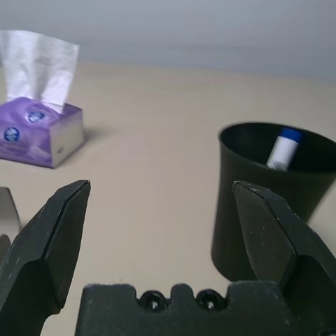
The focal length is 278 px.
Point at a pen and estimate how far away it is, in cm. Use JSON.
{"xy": [280, 147], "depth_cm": 21.5}
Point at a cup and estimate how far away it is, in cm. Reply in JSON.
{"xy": [290, 186], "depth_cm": 16.6}
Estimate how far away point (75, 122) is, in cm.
42.9
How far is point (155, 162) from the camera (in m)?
0.407
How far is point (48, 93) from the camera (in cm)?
40.0
